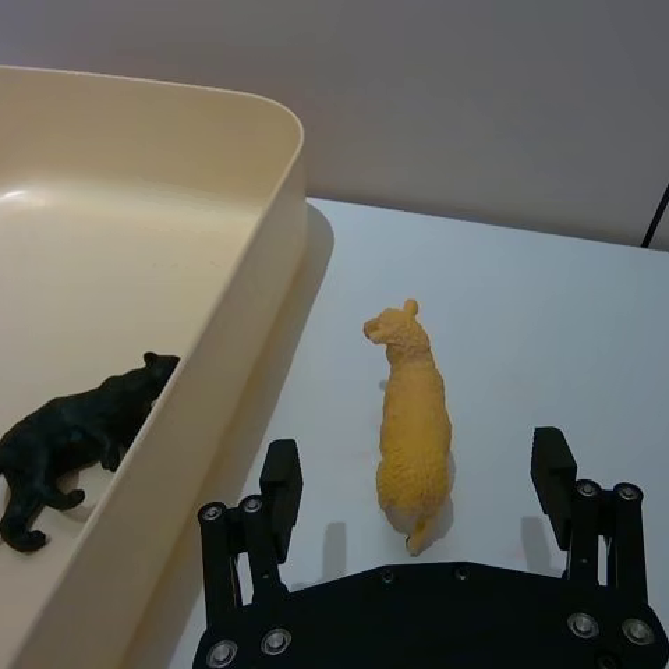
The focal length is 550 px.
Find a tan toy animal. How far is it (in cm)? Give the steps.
Pixel: (414, 435)
Edge pixels: (402, 310), (421, 549)
Apparent size = √((421 - 402)² + (549 - 310)²) = 240 px
Actual size ≈ 9.8 cm
Depth = focal length · actual size / apparent size = 550 · 9.8 / 240 = 22.5 cm
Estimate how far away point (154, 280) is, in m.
0.320
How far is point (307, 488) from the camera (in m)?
0.246
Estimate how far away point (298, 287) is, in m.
0.324
